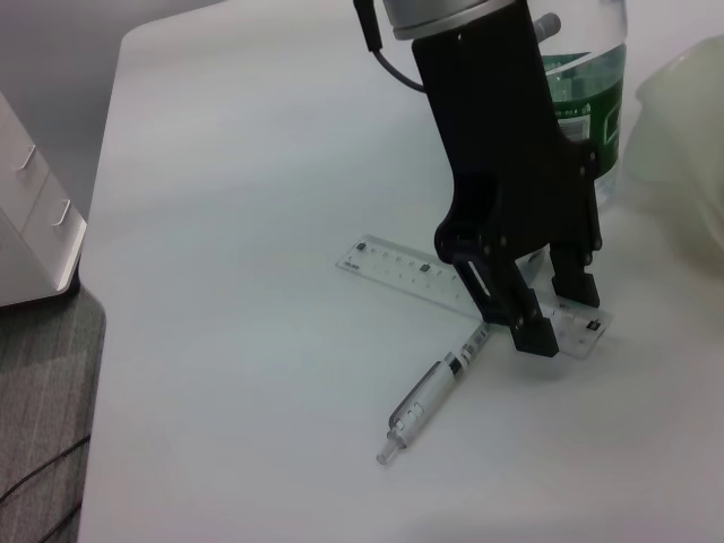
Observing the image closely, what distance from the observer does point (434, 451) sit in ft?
1.009

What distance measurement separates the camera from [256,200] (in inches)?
18.55

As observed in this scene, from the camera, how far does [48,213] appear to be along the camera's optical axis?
5.511 feet

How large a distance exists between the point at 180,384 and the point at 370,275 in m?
0.120

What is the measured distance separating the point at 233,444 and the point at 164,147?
29.7 cm

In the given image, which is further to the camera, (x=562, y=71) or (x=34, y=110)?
(x=34, y=110)

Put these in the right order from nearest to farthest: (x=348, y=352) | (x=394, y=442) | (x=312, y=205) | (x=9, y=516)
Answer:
(x=394, y=442) < (x=348, y=352) < (x=312, y=205) < (x=9, y=516)

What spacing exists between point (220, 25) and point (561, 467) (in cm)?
57.0

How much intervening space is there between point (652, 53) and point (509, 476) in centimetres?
35.6

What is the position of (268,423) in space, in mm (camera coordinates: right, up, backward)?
(-49, -74, -336)

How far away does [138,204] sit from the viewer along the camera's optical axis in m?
0.496

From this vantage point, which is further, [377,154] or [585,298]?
[377,154]

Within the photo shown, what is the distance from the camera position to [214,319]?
1.299ft

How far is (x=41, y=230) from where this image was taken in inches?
64.41

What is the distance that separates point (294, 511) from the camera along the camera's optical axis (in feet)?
0.985

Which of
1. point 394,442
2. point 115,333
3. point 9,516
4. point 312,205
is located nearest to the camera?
point 394,442

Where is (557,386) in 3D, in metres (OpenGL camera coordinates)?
(0.087, -0.053, -0.320)

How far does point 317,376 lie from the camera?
35.2 cm

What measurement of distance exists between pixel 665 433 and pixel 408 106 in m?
0.312

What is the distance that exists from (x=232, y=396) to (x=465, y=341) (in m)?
0.122

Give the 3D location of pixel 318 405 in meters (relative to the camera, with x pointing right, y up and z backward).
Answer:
(-0.025, -0.065, -0.338)

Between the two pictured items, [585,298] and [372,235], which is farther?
[372,235]

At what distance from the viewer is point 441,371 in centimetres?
32.8
